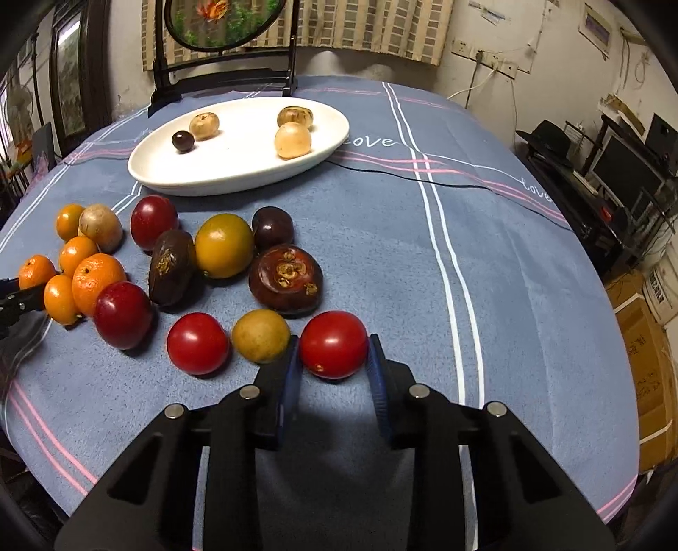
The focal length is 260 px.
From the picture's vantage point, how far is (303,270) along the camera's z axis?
0.141 metres

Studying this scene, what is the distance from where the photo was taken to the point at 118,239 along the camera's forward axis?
159 mm

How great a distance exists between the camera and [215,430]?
2.18 inches

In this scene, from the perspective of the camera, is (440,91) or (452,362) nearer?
(452,362)

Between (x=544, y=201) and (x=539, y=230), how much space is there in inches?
3.90

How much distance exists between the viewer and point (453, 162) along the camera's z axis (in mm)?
270

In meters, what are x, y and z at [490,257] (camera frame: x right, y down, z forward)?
(0.126, -0.016, 0.185)

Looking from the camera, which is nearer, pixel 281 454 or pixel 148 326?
pixel 281 454

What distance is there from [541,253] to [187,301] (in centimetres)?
29.5

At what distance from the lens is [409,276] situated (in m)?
0.168

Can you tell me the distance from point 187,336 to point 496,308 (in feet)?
0.604

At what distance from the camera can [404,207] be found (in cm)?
21.3

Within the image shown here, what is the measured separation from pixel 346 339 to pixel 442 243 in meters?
0.128

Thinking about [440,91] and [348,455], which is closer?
[348,455]

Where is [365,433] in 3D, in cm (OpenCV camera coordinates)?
(1.4, 7.2, 10.5)

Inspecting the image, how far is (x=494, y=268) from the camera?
0.582 ft

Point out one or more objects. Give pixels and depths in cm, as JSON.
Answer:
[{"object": "yellow-brown fruit", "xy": [260, 341], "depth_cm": 11.2}, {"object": "dark wooden stand", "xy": [220, 81], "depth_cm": 43.5}, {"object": "red tomato", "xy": [334, 339], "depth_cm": 10.6}]

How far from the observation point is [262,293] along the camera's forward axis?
0.432 ft
